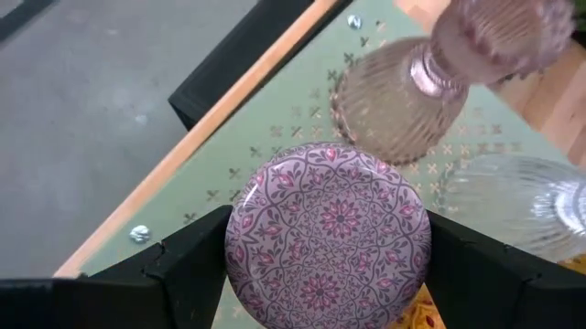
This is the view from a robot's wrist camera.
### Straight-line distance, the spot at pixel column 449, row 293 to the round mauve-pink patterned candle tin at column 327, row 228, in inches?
Close to 1.5 in.

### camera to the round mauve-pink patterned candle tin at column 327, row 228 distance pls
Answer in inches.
Looks like 3.4 in.

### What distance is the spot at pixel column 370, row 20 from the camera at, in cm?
That's 18.5 cm.

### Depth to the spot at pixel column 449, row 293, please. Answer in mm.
About 82 mm.

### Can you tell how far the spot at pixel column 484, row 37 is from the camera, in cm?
Depth: 9.6 cm.

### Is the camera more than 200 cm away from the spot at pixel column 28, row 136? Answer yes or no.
no

